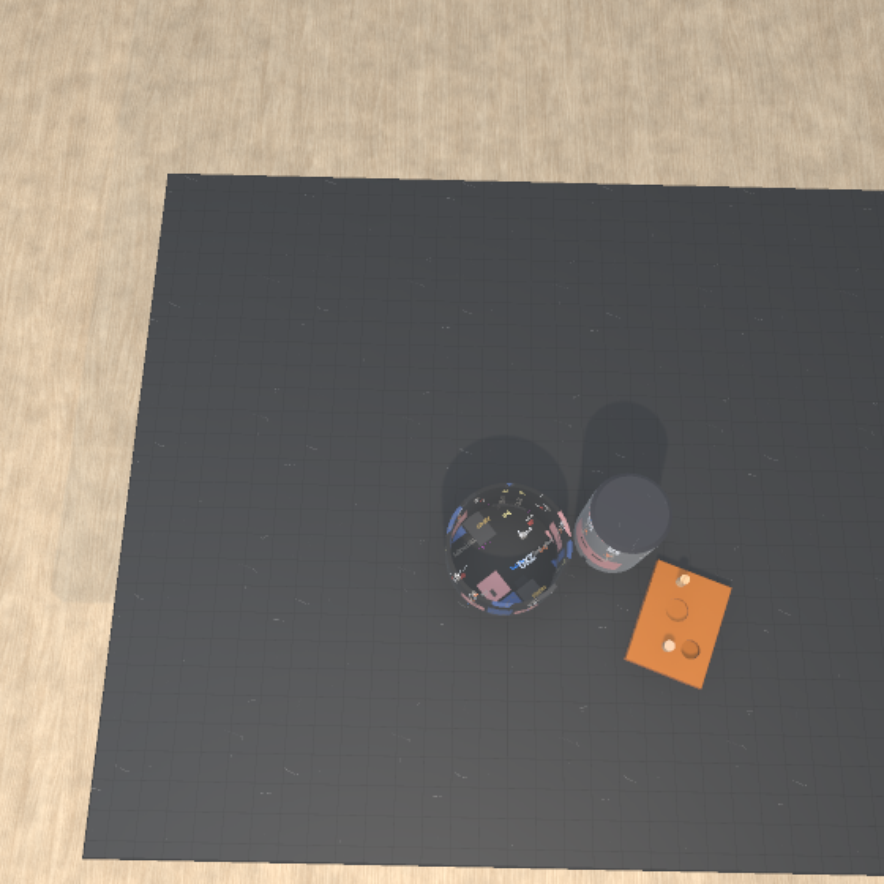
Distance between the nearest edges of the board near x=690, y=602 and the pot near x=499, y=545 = 8.5 cm
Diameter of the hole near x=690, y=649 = 1.8 cm
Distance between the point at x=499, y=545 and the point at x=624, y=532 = 14.8 cm
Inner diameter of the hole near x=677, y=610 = 2.2 cm
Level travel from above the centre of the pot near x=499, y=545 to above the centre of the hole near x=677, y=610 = 17.5 cm
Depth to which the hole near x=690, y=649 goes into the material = 0.8 cm
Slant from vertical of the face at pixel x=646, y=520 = 90 deg
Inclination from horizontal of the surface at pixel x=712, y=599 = 0 deg
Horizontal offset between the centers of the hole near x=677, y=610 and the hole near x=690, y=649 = 3.9 cm
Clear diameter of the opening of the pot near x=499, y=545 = 10.9 cm
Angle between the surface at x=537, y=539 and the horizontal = 0 deg
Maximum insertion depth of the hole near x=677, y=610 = 0.5 cm
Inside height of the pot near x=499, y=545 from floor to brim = 6.9 cm
